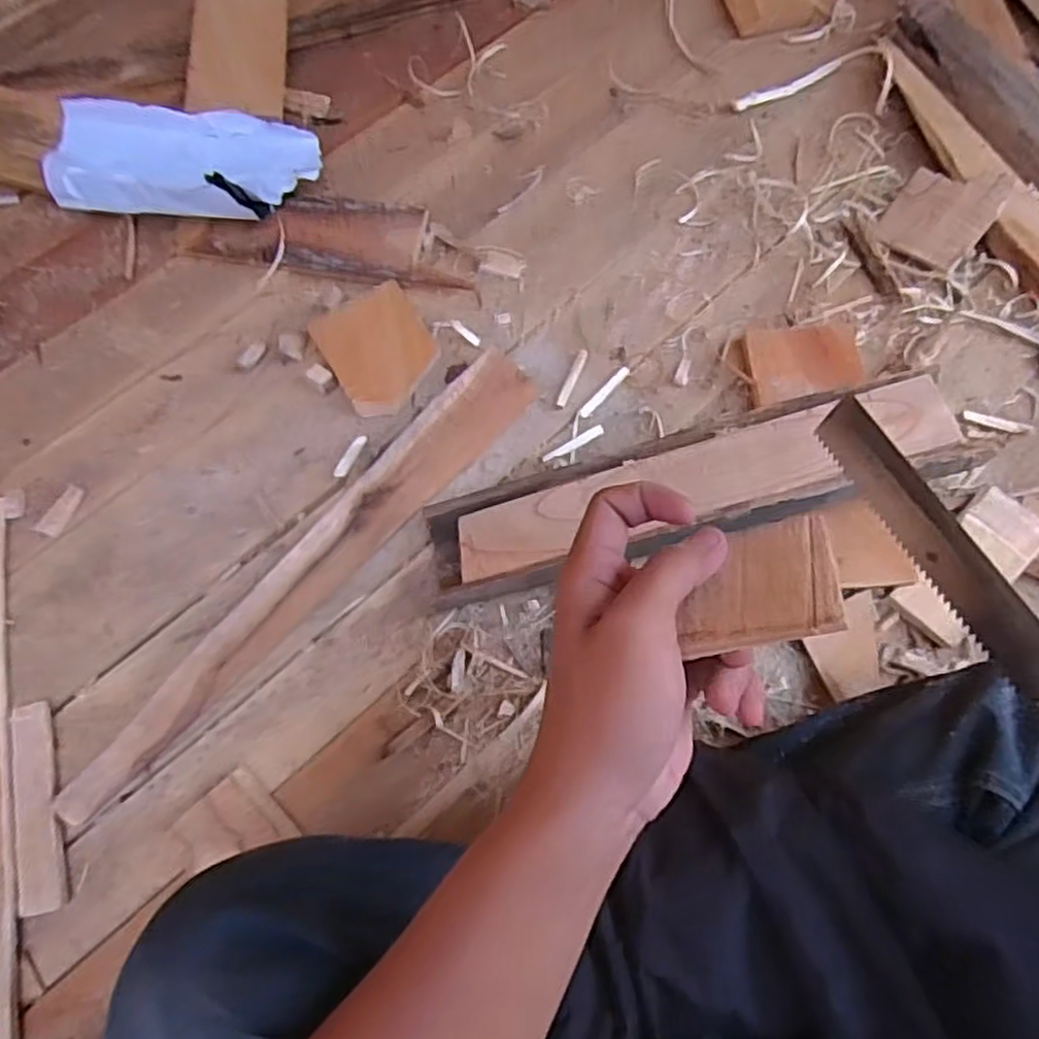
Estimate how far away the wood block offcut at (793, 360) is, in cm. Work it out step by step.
Edges: (741, 371), (857, 346)
True size ≈ 10.5 cm
Size in the image = √((857 − 741)² + (371 − 346)²) = 119 px
Focal length ≈ 740 px
Distance = focal length × true size ÷ size in the image = 740 × 10.5 ÷ 119 = 65.3 cm
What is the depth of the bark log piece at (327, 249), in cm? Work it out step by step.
Edges: (181, 224), (475, 263)
True size ≈ 28.6 cm
Size in the image = √((475 − 181)² + (263 − 224)²) = 297 px
Distance = focal length × true size ÷ size in the image = 740 × 28.6 ÷ 297 = 71.3 cm
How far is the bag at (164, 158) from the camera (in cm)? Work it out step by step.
Edges: (45, 154), (317, 177)
True size ≈ 27.0 cm
Size in the image = √((317 − 45)² + (177 − 154)²) = 273 px
Distance = focal length × true size ÷ size in the image = 740 × 27.0 ÷ 273 = 73.2 cm
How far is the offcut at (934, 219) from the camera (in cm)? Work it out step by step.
Edges: (1003, 176), (929, 269)
True size ≈ 10.9 cm
Size in the image = √((1003 − 929)² + (269 − 176)²) = 119 px
Distance = focal length × true size ÷ size in the image = 740 × 10.9 ÷ 119 = 67.8 cm
